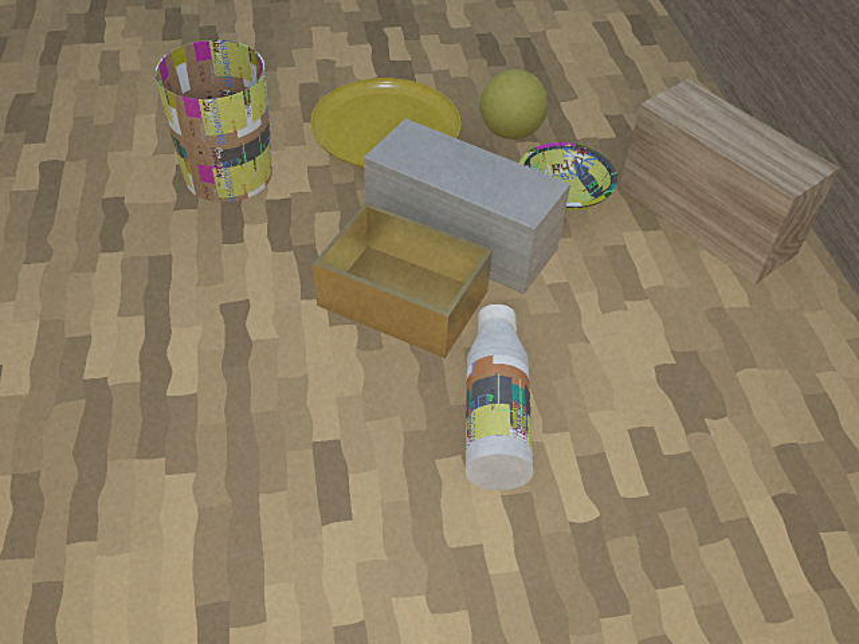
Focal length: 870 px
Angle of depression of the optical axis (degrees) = 49
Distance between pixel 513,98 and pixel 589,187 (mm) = 110
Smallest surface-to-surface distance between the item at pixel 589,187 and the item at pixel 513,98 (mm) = 23
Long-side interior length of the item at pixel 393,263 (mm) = 109
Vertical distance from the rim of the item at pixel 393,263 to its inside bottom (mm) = 45
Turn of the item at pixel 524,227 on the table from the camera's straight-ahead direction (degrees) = 61
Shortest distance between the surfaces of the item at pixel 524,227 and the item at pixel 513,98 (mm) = 95
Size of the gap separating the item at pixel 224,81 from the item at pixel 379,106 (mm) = 47
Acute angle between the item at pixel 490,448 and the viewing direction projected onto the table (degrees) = 0
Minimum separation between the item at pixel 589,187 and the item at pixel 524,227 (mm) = 27
